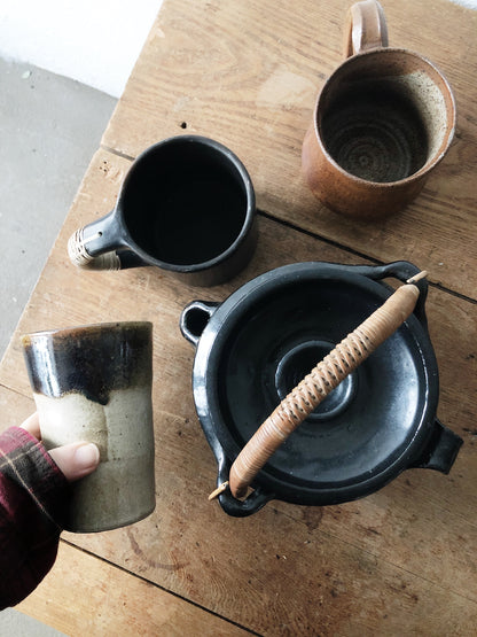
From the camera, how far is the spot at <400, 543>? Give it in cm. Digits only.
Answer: 57.8
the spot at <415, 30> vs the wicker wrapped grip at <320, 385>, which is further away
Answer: spot at <415, 30>
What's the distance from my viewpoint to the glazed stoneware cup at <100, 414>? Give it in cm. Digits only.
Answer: 50.2
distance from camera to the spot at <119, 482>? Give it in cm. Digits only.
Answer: 50.9
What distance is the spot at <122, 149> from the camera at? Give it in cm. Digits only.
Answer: 60.3
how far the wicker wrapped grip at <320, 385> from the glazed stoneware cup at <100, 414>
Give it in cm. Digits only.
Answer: 14.7
